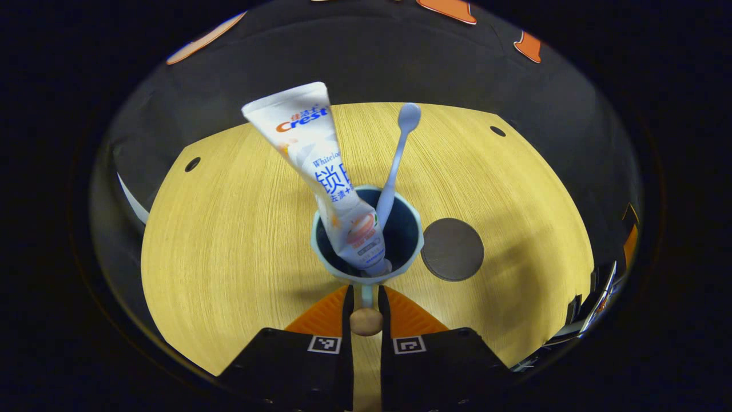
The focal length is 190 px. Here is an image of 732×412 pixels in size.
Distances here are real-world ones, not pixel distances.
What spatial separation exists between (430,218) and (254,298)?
0.909 feet

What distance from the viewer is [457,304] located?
0.183 metres

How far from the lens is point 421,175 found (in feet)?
0.983

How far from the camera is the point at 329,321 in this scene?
0.084 metres

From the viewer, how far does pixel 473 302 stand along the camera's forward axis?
18.2cm

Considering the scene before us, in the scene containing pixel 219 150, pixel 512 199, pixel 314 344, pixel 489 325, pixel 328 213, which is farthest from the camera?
pixel 219 150

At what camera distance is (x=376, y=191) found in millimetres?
165

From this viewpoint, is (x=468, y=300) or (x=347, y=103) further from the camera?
(x=347, y=103)

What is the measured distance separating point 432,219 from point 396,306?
0.179 meters

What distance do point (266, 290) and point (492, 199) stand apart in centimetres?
39.8

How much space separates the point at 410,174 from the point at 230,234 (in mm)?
322

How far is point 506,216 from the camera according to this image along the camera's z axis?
25.7 cm

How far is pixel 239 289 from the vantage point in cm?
18.8

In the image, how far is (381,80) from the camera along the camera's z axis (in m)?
0.361

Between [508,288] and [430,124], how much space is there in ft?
1.448

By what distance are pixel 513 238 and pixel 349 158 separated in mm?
339

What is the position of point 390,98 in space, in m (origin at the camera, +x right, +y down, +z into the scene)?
(0.074, -0.357, 0.423)

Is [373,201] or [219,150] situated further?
[219,150]

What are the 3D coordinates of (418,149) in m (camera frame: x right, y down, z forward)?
(0.109, -0.140, 0.341)

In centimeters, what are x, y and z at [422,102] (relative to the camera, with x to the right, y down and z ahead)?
(17.5, -37.3, 44.7)

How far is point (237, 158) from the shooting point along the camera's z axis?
336 millimetres

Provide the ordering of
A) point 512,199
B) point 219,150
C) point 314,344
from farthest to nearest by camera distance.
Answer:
point 219,150
point 512,199
point 314,344
